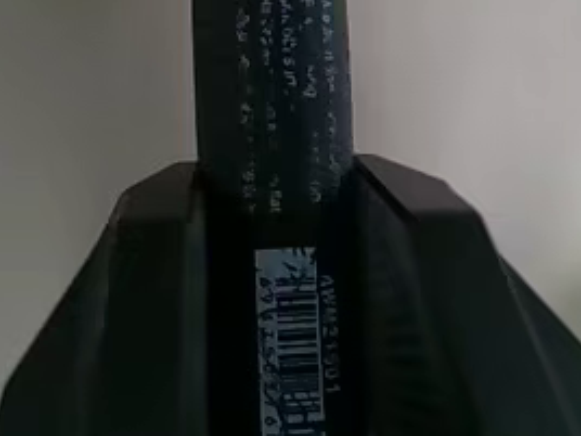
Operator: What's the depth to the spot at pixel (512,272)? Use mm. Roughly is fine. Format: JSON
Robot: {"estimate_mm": 73}
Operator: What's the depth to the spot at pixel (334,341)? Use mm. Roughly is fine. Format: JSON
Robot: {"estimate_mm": 84}
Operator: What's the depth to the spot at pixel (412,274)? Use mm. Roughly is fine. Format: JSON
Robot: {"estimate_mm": 71}
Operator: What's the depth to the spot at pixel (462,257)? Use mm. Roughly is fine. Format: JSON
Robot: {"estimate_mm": 72}
